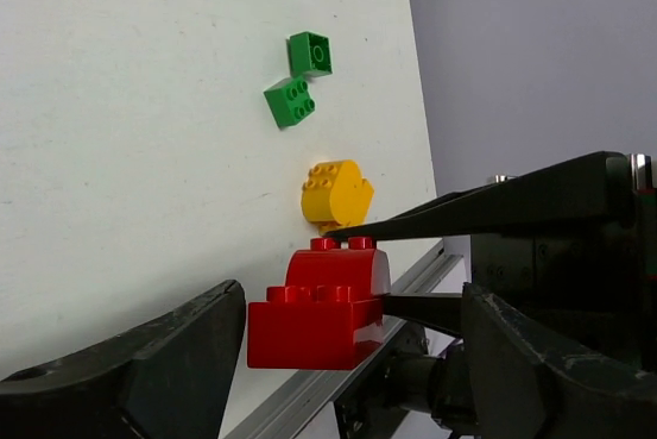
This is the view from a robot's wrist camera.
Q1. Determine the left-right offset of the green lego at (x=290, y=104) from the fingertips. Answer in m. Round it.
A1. Left by 0.06 meters

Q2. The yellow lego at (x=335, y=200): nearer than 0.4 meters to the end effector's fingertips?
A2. Yes

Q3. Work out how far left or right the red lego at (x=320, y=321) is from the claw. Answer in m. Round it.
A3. Left by 0.01 meters

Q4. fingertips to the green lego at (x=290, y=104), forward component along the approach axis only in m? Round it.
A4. 0.24 meters

